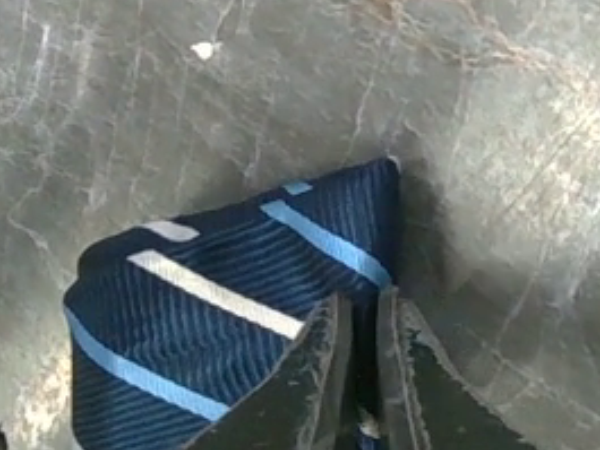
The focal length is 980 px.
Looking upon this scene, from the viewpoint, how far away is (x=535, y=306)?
5.84 inches

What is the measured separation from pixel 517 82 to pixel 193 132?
0.068 meters

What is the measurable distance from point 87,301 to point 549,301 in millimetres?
80

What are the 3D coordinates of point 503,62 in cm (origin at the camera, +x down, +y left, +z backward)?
(-2.5, -3.1, -14.6)

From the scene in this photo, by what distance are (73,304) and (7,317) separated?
2.39 inches

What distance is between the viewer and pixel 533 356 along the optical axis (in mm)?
150

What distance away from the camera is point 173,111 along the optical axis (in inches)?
7.49

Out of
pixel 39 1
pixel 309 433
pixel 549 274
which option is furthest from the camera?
pixel 39 1

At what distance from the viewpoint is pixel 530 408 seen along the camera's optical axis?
0.151m

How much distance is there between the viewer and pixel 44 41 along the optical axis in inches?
8.29

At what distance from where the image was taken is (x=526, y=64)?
0.144 m

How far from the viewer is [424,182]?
0.517 ft

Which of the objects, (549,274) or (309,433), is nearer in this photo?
(309,433)

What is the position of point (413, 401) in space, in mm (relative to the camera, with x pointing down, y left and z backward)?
(18, -12, -101)

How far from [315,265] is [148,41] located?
65mm

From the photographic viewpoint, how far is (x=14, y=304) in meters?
0.229

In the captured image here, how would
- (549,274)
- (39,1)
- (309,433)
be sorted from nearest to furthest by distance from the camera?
(309,433), (549,274), (39,1)

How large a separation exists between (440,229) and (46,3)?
4.06 inches

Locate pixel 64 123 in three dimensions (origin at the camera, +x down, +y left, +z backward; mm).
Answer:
(-22, 49, -210)

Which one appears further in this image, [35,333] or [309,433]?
[35,333]

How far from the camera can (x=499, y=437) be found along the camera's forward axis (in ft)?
0.300
